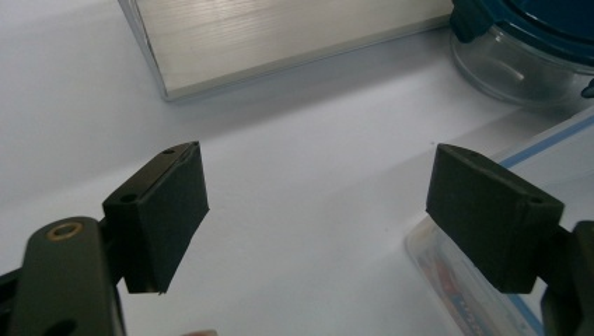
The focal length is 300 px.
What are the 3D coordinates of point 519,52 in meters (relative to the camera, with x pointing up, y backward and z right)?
(0.085, -0.222, 0.165)

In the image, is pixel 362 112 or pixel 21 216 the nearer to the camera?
pixel 21 216

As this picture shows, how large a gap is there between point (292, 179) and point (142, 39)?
13.3 centimetres

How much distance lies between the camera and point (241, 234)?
192 millimetres

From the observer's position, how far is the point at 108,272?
2.24 inches

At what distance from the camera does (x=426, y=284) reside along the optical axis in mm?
185

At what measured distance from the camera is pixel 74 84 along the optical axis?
0.789 ft

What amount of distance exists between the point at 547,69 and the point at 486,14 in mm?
74

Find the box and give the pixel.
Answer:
[484,294]

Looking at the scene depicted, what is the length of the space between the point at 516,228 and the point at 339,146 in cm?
16.2

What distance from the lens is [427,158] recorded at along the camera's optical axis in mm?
231

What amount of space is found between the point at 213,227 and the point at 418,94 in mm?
201

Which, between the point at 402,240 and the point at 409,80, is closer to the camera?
the point at 402,240

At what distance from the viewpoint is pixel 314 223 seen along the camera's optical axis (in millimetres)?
199

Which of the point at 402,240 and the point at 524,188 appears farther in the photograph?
the point at 402,240

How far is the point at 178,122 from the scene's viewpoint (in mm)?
230

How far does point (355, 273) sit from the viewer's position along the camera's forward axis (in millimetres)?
185

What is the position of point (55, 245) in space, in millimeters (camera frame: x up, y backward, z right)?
(-16, -63, -50)
